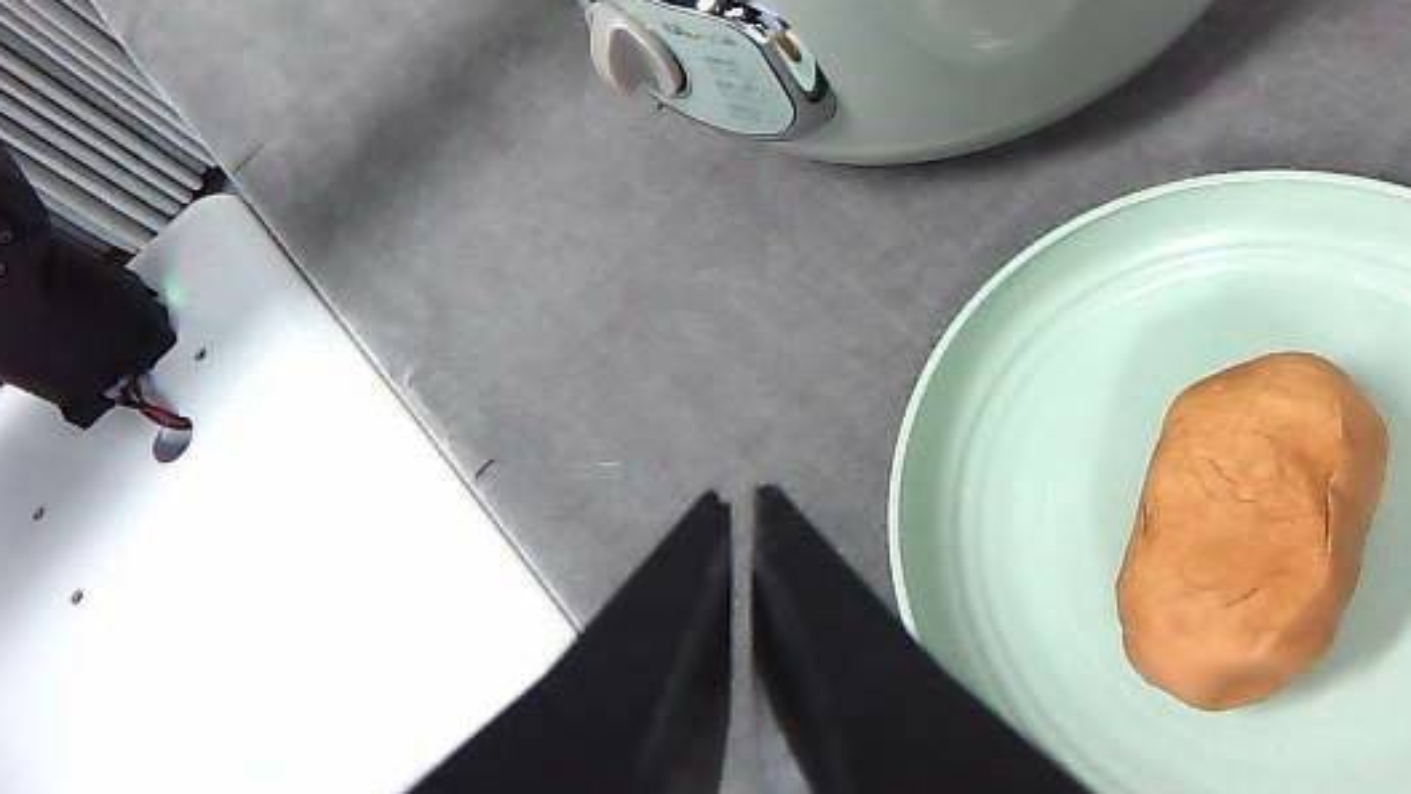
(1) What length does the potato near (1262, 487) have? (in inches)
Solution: around 3.5 in
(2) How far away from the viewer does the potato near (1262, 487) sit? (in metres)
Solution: around 0.289 m
